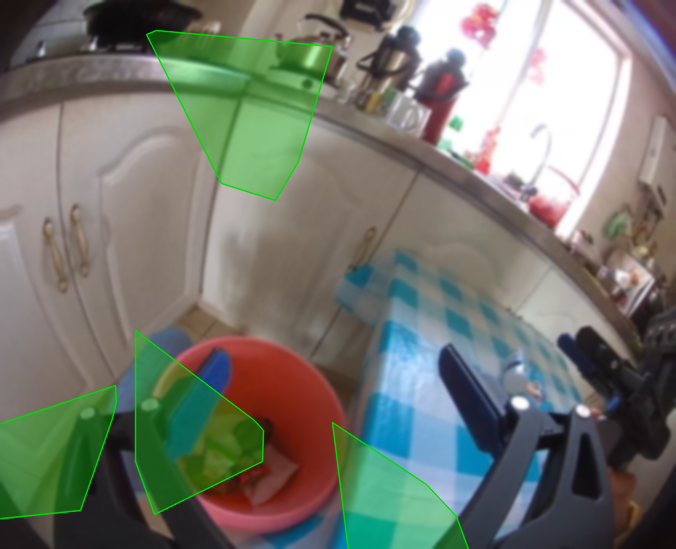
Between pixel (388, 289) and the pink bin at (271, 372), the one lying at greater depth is pixel (388, 289).
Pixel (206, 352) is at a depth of 10.2 inches.
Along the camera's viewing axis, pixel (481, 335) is 15.1 inches out.
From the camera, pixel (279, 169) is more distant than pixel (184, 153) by 4.7 inches.
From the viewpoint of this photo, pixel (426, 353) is 11.3 inches away.
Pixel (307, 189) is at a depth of 20.9 inches.
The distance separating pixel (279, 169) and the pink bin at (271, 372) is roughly 16.3 inches.
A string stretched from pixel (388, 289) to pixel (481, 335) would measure 7.3 inches.
